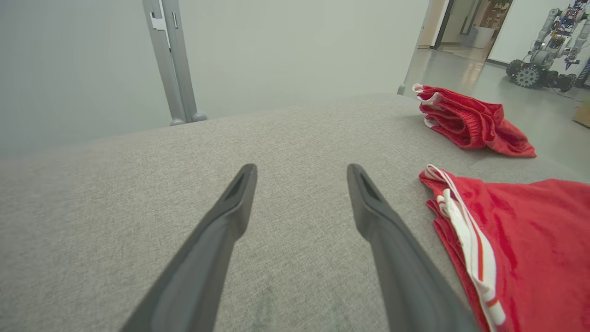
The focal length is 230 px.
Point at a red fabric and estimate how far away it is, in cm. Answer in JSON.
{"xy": [474, 125], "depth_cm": 31.6}
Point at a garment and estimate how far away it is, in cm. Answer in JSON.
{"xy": [513, 227], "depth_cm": 19.6}
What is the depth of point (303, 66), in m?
0.77
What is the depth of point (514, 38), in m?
2.94
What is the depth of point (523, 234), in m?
0.19
